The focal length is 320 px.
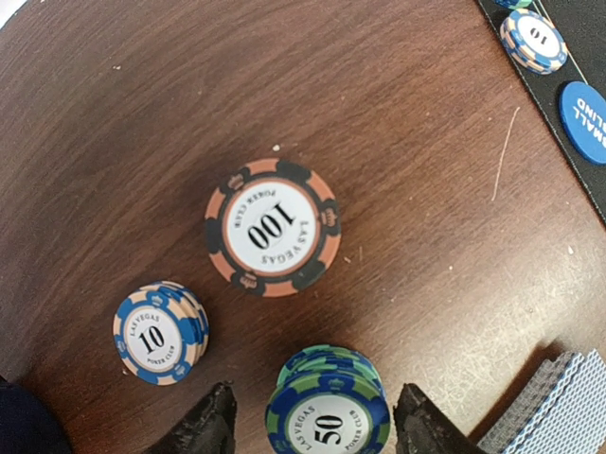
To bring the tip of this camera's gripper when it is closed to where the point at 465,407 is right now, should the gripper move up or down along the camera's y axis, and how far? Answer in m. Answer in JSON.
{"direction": "down", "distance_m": 0.027}

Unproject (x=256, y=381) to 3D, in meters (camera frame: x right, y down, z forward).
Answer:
(-0.024, 0.063, 0.127)

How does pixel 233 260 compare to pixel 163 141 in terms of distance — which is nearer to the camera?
pixel 233 260

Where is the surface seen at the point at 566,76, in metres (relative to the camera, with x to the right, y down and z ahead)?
(0.147, -0.093, 0.127)

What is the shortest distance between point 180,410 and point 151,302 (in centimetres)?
5.8

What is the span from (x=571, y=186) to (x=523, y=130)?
0.040 metres

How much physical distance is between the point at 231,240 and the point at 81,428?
0.161 metres

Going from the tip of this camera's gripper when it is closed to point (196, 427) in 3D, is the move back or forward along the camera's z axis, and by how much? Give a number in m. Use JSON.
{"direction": "back", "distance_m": 0.028}

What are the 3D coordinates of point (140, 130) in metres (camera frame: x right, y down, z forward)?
(-0.085, -0.053, 0.136)

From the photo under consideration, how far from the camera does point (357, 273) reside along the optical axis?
5.06 inches

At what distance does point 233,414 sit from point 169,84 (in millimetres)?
150

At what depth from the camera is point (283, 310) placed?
0.423ft

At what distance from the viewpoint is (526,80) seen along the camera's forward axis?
0.128 metres

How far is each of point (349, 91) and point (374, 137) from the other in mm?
25

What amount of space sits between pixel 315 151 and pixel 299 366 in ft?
0.284

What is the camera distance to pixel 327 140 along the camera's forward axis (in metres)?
0.132

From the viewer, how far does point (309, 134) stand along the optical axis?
0.436 ft

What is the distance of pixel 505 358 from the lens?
123mm

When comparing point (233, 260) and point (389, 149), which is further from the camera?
point (389, 149)

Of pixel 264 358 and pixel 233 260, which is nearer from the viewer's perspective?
pixel 233 260

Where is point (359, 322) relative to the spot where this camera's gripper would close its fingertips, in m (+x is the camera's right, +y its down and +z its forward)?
(0.018, -0.018, 0.034)

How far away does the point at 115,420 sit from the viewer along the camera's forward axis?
0.128 metres

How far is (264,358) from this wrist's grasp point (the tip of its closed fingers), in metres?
0.041

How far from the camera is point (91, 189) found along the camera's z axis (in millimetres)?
136

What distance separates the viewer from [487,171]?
0.129 m
